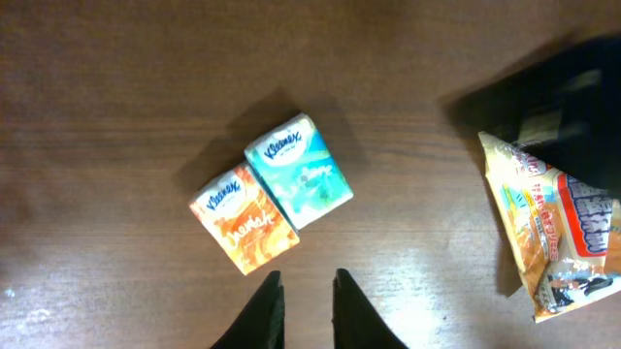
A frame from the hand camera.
1. What's the distance to the surface at [447, 180] from the camera position (cm)? A rough figure will do.
29 cm
2. camera to the surface at [58, 192] distance pls
(Unit: cm) A rough figure will do.
23 cm
3. Estimate the distance between the camera and the surface at [587, 104]. (Unit: cm) A rough figure will do.
22 cm
4. How much farther than the surface at [147, 62] is the surface at [492, 102] from the camera (cm)? A rough figure will do.
5 cm
